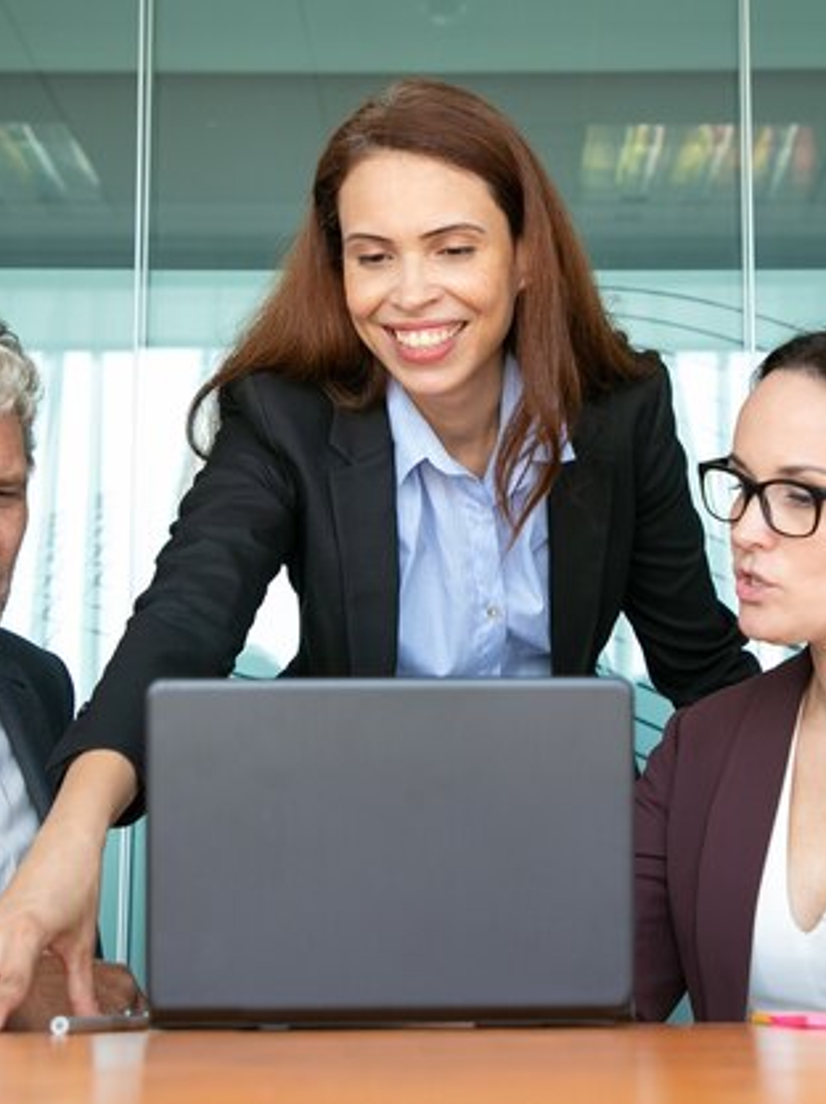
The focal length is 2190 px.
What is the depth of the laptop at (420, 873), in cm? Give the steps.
Endpoints: (147, 852), (632, 852)
Real span ≈ 32.9 cm
Span in the image = 632 - 147 = 485 px
Depth = focal length · real span / span in the image = 2190 · 32.9 / 485 = 148.6 cm
